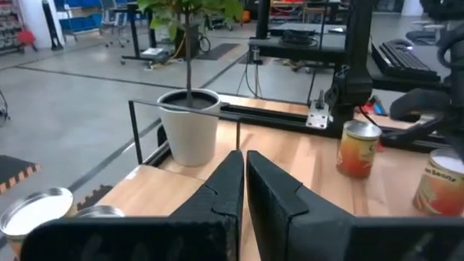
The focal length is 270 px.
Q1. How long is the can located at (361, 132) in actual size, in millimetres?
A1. I'd guess 112 millimetres.

